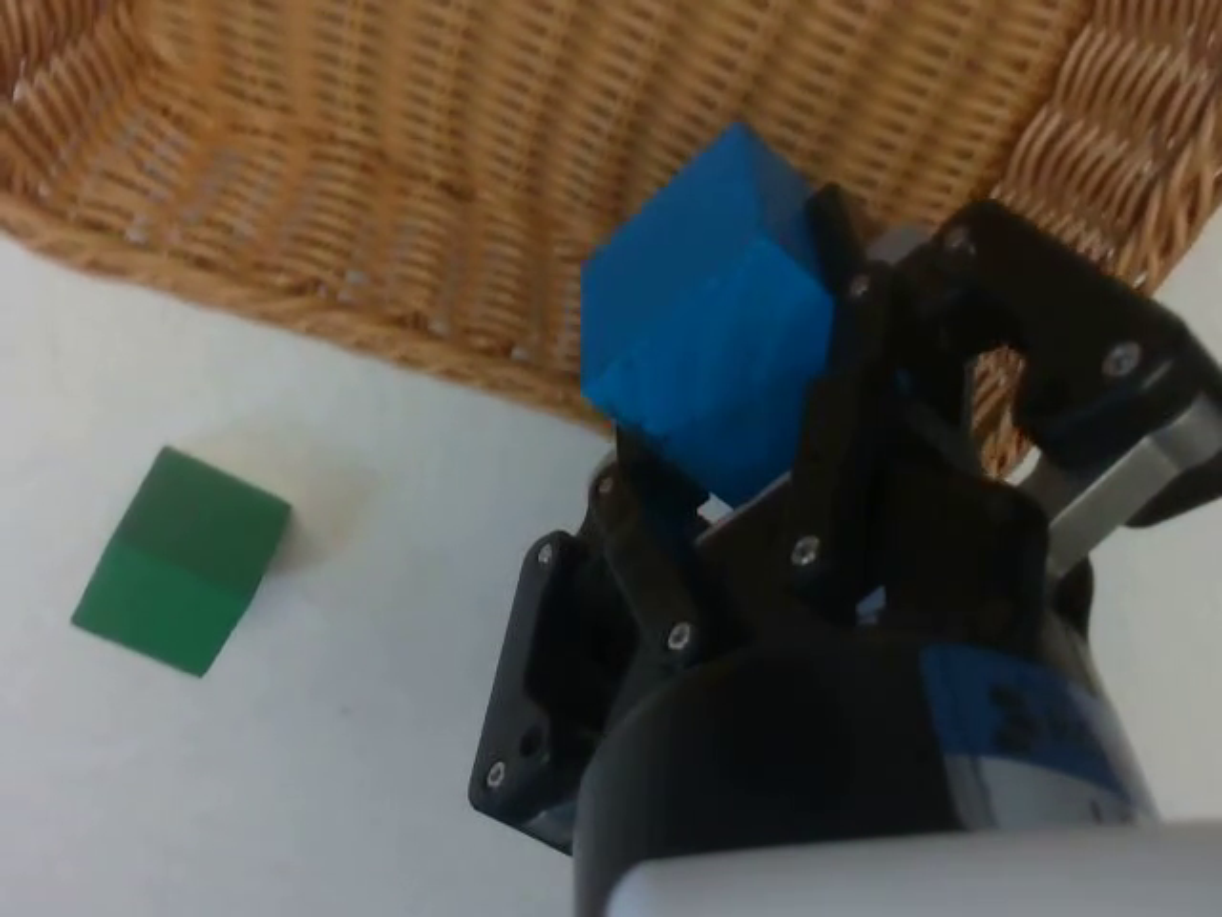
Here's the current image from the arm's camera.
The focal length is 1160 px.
Quick check: the cube at pixel [176, 581] wider than 0.1 m? Write 1 for yes and 0 for no.
0
I'd like the distance from the camera to the cube at pixel [176, 581]. (Unit: m) Roughly is fine. Just the number.
0.39
What's the end-to-end length of the cube at pixel [176, 581] in m? Roughly is fine. Just the number.
0.07
